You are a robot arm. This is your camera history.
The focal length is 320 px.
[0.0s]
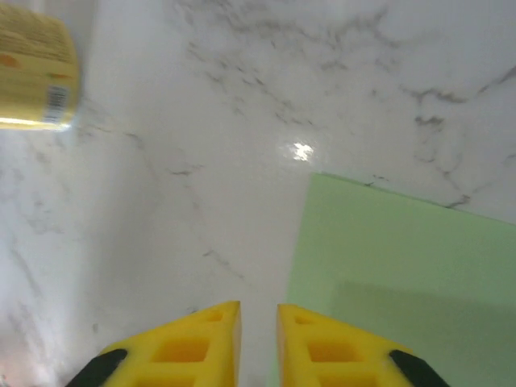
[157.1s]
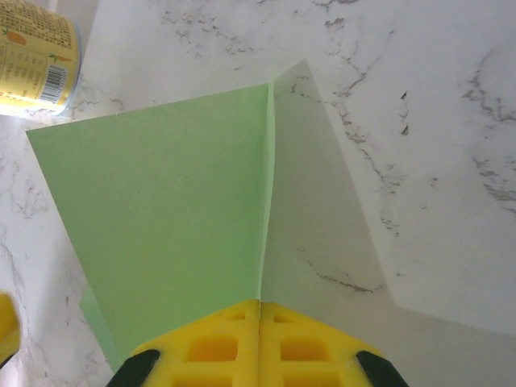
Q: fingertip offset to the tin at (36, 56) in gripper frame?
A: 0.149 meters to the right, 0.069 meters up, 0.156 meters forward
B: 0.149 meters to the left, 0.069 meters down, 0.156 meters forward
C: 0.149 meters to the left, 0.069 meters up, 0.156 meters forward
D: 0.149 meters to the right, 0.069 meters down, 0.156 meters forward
C
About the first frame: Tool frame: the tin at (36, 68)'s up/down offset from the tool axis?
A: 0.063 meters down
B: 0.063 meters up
B
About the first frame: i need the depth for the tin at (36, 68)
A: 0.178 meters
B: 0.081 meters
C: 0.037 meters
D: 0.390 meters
A
